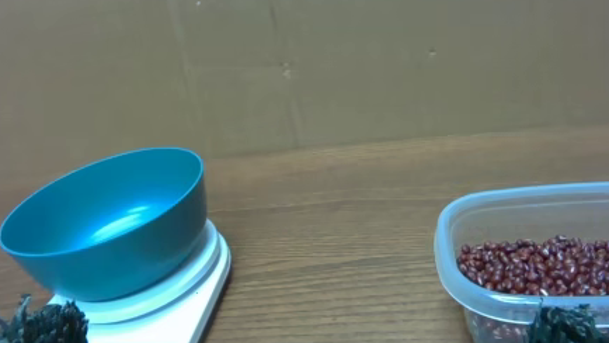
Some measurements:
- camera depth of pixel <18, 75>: 69 centimeters
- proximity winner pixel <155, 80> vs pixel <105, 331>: pixel <105, 331>
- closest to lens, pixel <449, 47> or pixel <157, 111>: pixel <449, 47>
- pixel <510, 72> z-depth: 55 centimeters
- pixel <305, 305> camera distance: 37 centimeters
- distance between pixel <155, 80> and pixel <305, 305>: 43 centimeters
